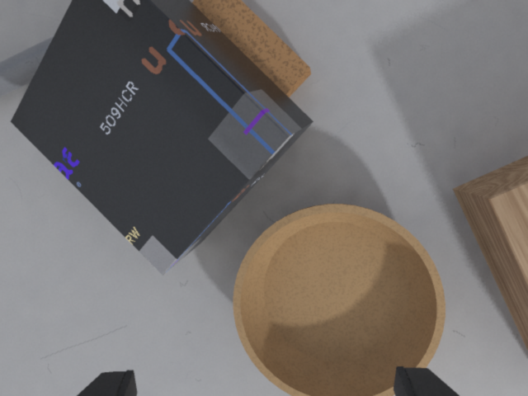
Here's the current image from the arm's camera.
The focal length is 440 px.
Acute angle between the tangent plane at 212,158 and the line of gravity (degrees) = 73
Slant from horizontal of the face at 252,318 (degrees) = 71
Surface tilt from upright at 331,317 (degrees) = 90
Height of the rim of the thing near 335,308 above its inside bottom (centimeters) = 2.0
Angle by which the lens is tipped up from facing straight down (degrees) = 10
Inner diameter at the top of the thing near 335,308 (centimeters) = 7.6
